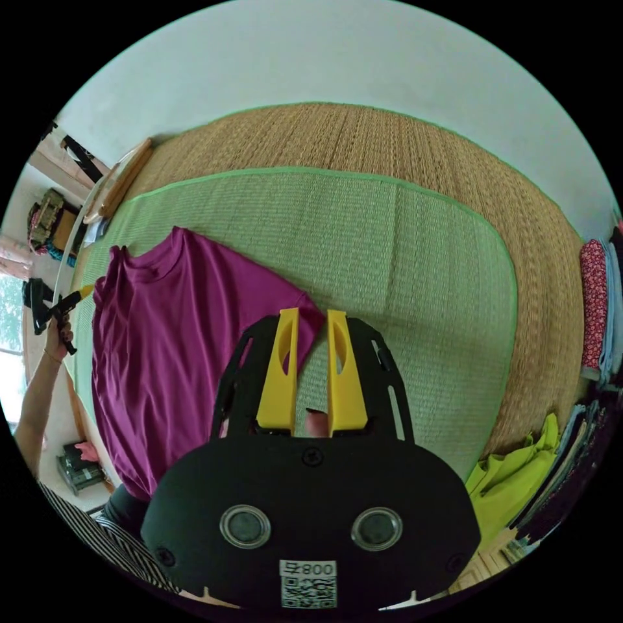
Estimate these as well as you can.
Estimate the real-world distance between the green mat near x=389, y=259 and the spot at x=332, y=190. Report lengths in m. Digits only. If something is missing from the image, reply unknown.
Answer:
0.156
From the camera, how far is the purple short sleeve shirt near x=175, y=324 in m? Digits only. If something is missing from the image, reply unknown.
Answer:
0.271
